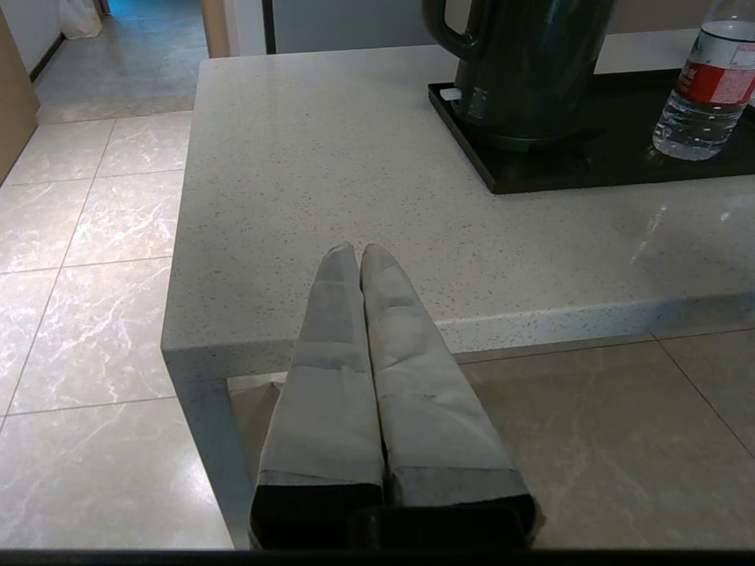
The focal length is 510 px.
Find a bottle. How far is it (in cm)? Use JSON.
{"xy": [745, 28], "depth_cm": 44.0}
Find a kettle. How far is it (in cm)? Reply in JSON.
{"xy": [528, 44], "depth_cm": 47.6}
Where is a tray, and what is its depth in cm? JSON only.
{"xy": [609, 156], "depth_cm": 53.3}
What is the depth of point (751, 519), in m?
1.076
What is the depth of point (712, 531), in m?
1.063
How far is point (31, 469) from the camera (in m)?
1.209
